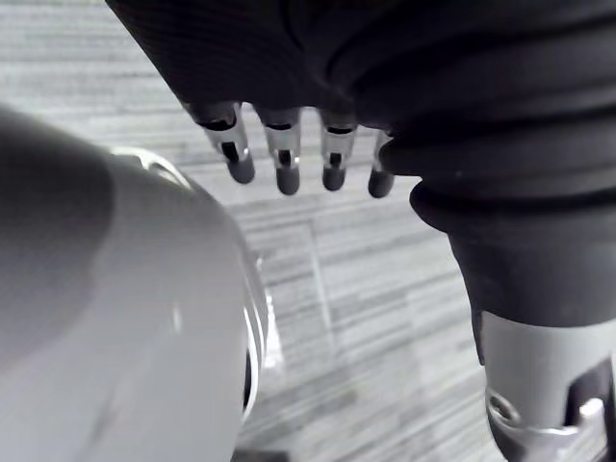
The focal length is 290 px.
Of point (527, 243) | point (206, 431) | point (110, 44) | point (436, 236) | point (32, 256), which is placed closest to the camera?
point (527, 243)

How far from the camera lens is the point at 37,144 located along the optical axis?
9.5 cm

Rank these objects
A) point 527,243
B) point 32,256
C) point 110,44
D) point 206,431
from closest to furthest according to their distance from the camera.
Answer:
point 527,243 → point 32,256 → point 206,431 → point 110,44

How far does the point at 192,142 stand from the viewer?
1.872 ft

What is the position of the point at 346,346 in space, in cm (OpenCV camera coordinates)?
(6.9, 23.9, 65.5)

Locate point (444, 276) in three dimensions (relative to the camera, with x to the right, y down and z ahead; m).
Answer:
(0.344, 0.098, 0.786)

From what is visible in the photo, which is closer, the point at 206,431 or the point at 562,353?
the point at 562,353

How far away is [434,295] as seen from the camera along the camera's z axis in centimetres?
76.9

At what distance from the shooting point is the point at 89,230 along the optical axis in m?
0.09

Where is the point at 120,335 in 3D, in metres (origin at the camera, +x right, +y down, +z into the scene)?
(-0.060, 0.029, 0.090)

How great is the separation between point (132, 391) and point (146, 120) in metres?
0.59

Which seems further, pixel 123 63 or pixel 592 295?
pixel 123 63

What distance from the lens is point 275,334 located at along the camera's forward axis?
594mm

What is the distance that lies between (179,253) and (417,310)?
0.72m

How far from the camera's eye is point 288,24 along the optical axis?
5.3 centimetres

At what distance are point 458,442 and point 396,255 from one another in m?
0.52

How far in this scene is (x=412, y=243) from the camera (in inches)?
29.61

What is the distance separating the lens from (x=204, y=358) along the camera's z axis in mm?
117

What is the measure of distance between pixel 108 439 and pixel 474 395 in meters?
0.95

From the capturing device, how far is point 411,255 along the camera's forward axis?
74.8cm

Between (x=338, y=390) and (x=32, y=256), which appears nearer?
(x=32, y=256)

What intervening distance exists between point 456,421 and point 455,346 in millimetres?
189

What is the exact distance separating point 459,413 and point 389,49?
95.1cm
